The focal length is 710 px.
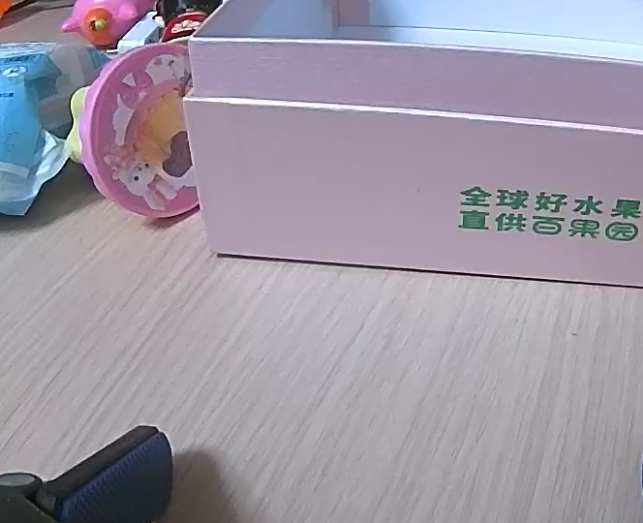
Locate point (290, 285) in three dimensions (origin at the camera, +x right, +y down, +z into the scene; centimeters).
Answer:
(-0.9, 0.7, 20.7)

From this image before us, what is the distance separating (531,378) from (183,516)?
0.294ft

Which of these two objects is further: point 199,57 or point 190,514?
point 199,57

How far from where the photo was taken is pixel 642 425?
156 mm

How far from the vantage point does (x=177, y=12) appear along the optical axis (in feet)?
1.023

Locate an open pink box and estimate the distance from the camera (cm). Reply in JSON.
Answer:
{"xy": [541, 155], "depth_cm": 17.4}

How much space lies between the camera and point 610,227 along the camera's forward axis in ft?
0.602

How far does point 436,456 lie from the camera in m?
0.156

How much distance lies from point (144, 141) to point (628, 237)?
0.149 meters

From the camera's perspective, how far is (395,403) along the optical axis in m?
0.170

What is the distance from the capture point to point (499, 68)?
0.165 meters

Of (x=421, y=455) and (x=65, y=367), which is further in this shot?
(x=65, y=367)

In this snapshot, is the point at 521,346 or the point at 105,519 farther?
the point at 521,346

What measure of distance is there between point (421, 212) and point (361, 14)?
0.650ft

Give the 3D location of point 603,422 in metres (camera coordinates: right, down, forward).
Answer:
(0.066, 0.039, 0.159)

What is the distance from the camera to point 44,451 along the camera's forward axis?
16.4cm

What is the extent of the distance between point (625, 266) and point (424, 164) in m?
0.065

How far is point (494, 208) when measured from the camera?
0.186 meters
